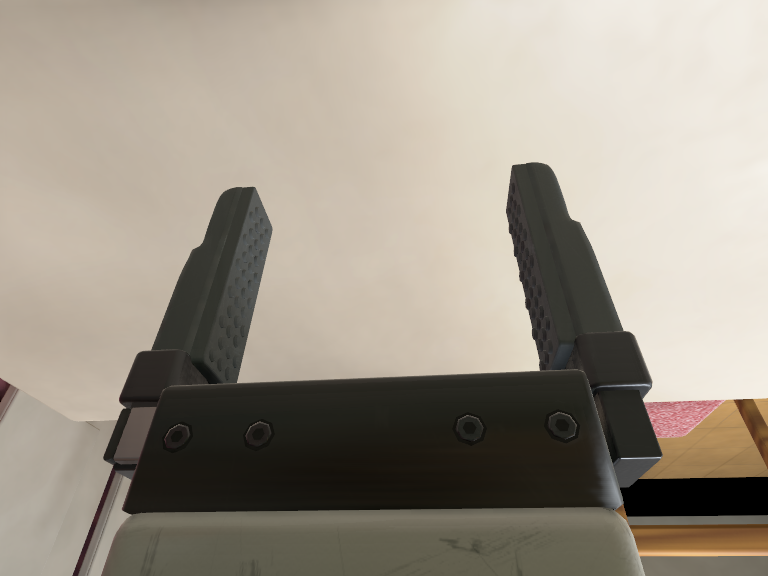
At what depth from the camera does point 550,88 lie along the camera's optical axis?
235 mm

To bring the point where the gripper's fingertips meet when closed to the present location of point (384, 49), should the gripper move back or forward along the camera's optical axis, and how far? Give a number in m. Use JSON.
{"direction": "forward", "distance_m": 0.093}

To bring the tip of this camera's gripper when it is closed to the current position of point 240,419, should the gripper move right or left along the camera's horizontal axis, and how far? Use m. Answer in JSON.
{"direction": "left", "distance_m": 0.022}

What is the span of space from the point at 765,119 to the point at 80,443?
9.406ft

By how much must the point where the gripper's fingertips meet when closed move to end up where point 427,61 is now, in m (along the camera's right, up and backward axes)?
(0.022, 0.087, -0.097)

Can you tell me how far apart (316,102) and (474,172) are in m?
0.102

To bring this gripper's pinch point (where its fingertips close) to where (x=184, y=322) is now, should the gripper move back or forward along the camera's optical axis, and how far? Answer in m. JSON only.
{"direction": "back", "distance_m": 0.032}

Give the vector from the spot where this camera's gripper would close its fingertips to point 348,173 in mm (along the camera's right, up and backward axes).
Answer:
(-22, 45, -151)

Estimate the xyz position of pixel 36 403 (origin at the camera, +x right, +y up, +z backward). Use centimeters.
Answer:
(-159.9, -53.2, -207.7)

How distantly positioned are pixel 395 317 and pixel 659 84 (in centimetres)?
25.1

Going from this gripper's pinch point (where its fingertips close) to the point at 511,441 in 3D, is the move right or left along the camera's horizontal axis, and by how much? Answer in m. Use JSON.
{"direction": "right", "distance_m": 0.018}

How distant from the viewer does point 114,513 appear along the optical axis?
2.531m

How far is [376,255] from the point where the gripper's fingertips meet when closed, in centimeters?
21.0

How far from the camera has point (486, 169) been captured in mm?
275

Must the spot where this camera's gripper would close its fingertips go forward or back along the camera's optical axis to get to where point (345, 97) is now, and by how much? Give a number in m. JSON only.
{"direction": "forward", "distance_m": 0.112}

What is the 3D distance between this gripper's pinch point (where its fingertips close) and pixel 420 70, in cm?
13.3

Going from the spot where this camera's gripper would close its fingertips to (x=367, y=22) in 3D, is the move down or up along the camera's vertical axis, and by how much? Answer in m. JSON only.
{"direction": "up", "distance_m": 0.099}

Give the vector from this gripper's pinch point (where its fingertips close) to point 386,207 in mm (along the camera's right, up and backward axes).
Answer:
(2, 28, -173)

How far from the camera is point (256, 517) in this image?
61 mm

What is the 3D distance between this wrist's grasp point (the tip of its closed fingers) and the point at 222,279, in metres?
0.050
